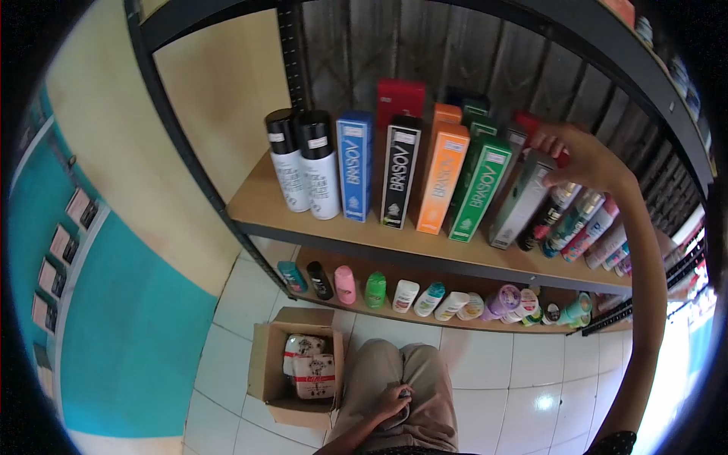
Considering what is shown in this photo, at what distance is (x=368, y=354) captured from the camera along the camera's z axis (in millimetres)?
597

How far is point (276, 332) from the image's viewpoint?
23.23 inches

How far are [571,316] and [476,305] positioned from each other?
436mm

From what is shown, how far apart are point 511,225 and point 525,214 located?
3.2 centimetres

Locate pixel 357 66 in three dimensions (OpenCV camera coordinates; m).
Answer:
(-0.025, -0.549, 0.610)

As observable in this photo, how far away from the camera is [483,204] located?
0.287m

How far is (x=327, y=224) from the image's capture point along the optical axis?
39.1 cm

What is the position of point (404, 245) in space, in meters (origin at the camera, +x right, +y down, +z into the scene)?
(0.065, 0.017, 0.391)

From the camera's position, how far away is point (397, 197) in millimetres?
321

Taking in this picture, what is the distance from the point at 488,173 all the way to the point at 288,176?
27.3cm

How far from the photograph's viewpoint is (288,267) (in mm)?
605

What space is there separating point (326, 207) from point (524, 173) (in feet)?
0.979

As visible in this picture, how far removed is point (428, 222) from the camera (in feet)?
1.149

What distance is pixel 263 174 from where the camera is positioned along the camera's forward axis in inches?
17.51

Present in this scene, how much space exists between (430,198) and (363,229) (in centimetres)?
12.8

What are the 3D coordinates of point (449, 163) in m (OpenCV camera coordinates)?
(0.101, -0.087, 0.261)

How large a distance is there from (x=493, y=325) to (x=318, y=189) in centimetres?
70.6

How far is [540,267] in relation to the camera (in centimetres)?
32.6
